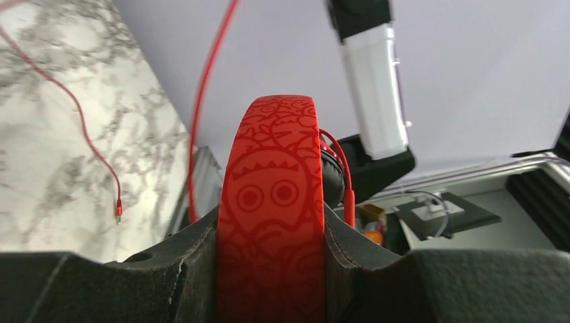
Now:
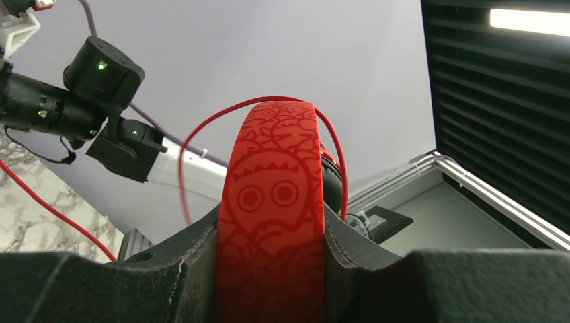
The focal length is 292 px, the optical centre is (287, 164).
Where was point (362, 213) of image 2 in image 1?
[439, 196]
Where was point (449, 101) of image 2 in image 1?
hidden
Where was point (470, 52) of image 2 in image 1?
out of view
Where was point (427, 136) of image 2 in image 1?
[545, 134]
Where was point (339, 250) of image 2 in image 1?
on the gripper
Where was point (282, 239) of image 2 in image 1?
moved
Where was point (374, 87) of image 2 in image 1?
[516, 55]
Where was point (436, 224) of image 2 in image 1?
[481, 230]
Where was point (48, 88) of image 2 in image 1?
moved
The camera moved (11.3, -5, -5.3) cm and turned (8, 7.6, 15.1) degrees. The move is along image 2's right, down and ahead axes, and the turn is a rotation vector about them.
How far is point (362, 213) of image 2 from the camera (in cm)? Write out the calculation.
Match in image 1: (439, 196)
Lens distortion: small
Corrected for the turn = (439, 196) rotated by (-8, -7.6, -15.1) degrees = (403, 200)
Parallax in x = 403 - 362 = 41 px
Pixels from centre = 403 - 287 = 116 px
Depth = (focal length * move right - pixels from centre * move ahead) / parallax = (292 * 11.3 - 116 * (-5.3)) / 41 = (3299.6 - (-614.8)) / 41 = 3914.4 / 41 = 95.5 cm
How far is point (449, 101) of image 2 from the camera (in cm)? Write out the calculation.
Match in image 1: hidden, so can't triangulate
Depth by eye ~ 256.8 cm
